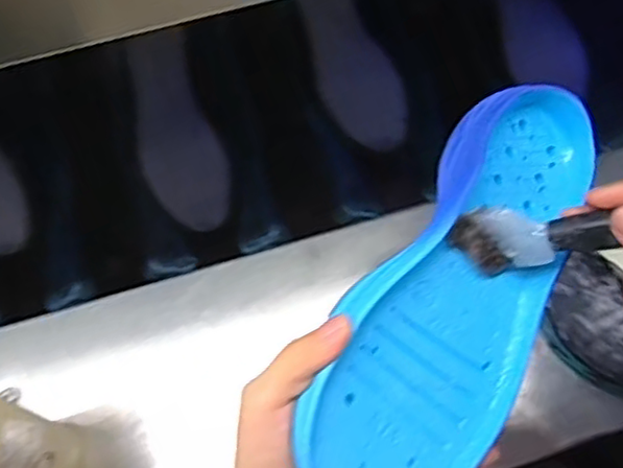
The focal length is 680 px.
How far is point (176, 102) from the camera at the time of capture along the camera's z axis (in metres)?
0.659

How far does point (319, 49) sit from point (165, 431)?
386 mm

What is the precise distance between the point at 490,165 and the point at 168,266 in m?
0.375

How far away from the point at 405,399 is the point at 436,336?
0.036 meters

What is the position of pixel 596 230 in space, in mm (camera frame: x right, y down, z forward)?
(132, -2, 308)

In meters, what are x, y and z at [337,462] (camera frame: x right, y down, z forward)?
(0.011, 0.096, 0.282)

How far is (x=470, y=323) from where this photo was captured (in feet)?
1.104

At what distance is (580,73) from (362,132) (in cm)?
23.2

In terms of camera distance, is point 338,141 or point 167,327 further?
point 338,141

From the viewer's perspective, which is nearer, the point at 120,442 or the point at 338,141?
the point at 120,442

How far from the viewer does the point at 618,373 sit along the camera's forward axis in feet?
1.733

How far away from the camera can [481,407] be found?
1.060 feet

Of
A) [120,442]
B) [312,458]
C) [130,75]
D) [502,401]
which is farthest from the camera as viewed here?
[130,75]

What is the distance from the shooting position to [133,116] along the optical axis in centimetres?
66.1

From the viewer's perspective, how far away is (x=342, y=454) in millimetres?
285

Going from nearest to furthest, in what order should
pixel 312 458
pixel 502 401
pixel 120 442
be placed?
pixel 312 458, pixel 502 401, pixel 120 442

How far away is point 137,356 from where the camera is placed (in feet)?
1.922

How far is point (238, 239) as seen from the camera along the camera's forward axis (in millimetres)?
672

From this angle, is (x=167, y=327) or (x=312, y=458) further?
(x=167, y=327)

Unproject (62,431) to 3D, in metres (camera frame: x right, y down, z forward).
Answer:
(-0.195, 0.156, 0.542)

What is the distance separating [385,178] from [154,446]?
330 mm

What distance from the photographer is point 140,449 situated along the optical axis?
567 mm

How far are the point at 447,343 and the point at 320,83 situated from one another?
414mm
